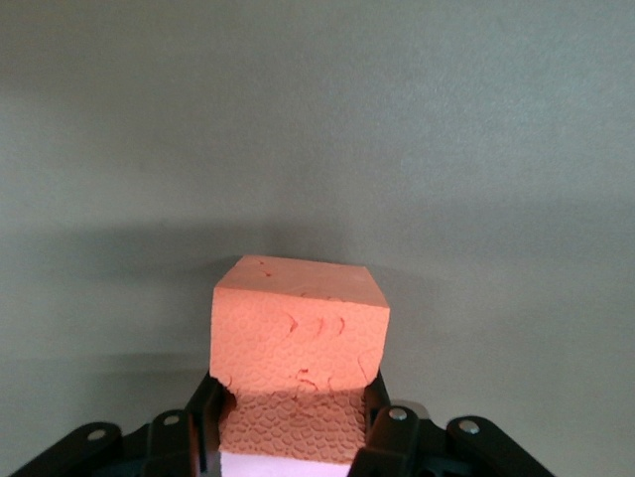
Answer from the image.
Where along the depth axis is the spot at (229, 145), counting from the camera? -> about 190 millimeters
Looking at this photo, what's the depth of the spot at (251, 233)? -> about 196 millimeters
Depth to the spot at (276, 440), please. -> about 126 millimeters
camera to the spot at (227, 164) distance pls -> about 191 millimeters
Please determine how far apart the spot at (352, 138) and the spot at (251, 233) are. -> about 69 millimeters
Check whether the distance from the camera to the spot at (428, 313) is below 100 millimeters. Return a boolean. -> false
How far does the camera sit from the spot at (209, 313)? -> about 205 millimeters
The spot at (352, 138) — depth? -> about 186 millimeters
